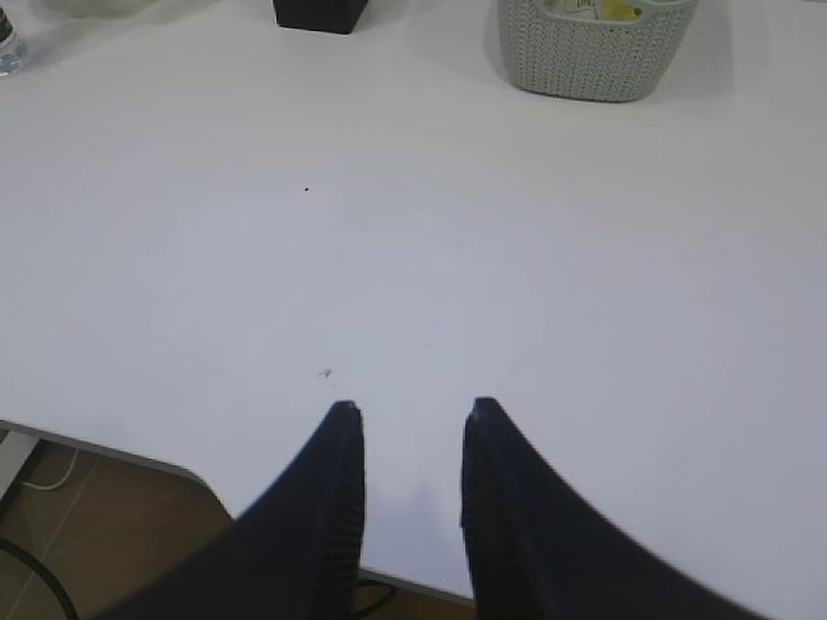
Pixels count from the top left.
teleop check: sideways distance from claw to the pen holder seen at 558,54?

Right by 0.122 m.

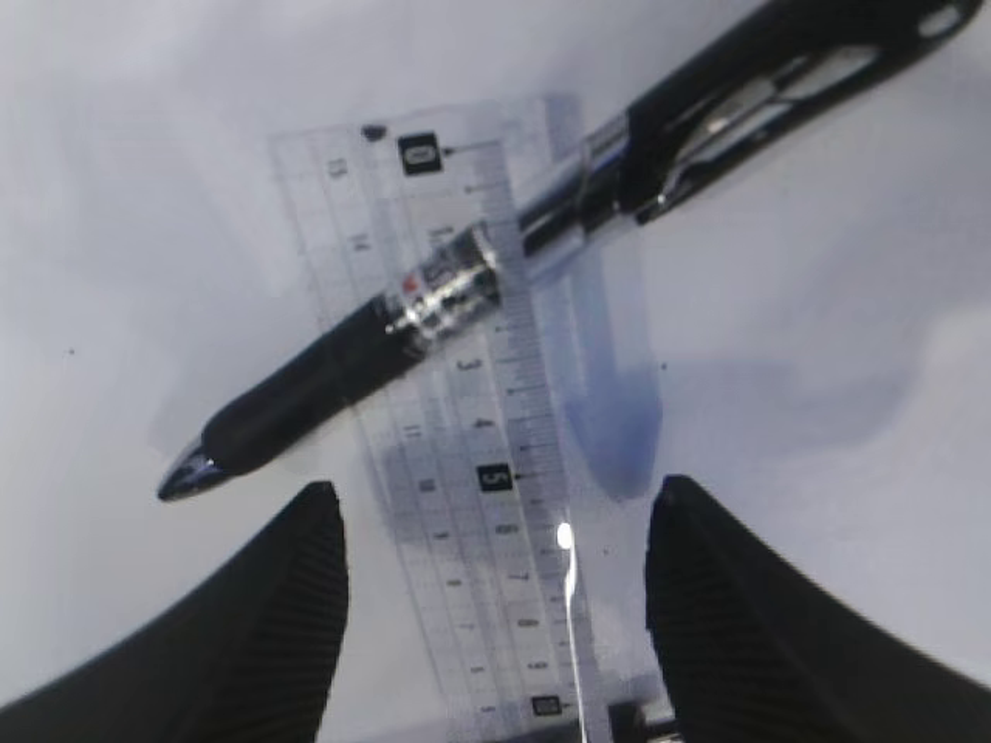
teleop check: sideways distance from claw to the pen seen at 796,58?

Right by 0.035 m.

